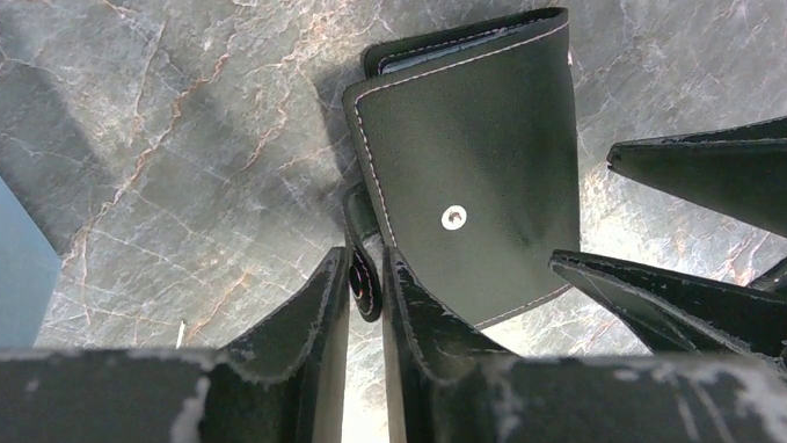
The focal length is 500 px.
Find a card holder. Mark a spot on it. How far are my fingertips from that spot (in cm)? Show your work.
Where the fingertips would meet: pixel (364, 259), depth ≈ 14.9 cm
Card holder: pixel (459, 107), depth ≈ 15.4 cm
Ahead = object depth − fingertip depth = 15.4 − 14.9 = 0.5 cm
Right of the fingertips ≈ 2.9 cm
Down from the fingertips ≈ -4.6 cm
Straight-line distance = √(ahead² + right² + down²) = √(0.5² + 2.9² + (-4.6)²) = 5.5 cm
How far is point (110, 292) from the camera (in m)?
0.16
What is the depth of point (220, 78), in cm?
14.7
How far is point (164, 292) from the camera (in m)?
0.16
